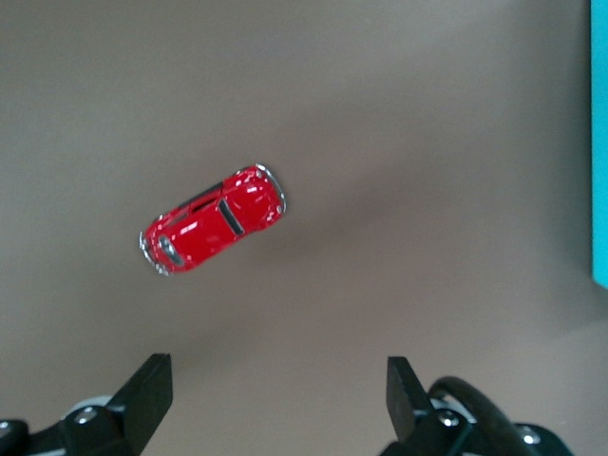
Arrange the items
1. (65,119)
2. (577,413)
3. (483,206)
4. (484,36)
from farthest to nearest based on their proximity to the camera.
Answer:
1. (577,413)
2. (483,206)
3. (484,36)
4. (65,119)

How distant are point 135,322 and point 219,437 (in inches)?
5.01

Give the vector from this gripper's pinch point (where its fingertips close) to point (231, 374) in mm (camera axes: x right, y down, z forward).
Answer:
(-51, 60, 138)

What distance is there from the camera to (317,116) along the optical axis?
0.859 ft

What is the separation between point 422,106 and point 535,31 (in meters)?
0.10

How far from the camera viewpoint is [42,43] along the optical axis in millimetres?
222

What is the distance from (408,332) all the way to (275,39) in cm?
25.6

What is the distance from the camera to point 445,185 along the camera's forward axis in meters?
0.29

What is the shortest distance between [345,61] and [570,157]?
0.21 meters

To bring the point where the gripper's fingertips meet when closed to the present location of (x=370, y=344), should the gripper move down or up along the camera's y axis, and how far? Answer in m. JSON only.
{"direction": "down", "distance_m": 0.040}

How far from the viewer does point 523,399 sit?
363 millimetres

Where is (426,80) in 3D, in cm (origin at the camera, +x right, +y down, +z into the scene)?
(8.8, -11.0, 26.9)

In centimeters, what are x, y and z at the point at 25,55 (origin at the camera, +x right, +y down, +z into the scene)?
(-17.2, -10.6, 22.2)

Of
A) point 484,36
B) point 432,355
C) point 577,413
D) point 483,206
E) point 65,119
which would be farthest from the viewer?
point 577,413

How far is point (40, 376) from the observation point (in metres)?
0.27

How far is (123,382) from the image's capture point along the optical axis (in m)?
0.28

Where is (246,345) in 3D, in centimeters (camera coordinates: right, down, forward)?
(-4.9, 9.4, 29.8)

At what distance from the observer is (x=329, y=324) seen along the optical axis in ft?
1.00

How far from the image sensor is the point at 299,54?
9.82 inches

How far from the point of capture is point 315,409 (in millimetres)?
324

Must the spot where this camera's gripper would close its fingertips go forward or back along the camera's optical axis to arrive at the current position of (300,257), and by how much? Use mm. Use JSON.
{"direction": "forward", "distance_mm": 124}

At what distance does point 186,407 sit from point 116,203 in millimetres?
174

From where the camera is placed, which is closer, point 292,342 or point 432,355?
point 292,342

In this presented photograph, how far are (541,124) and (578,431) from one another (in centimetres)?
32.6

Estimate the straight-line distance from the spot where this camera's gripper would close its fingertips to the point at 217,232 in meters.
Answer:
0.11

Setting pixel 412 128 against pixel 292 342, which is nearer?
pixel 412 128

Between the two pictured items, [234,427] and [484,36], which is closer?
[484,36]
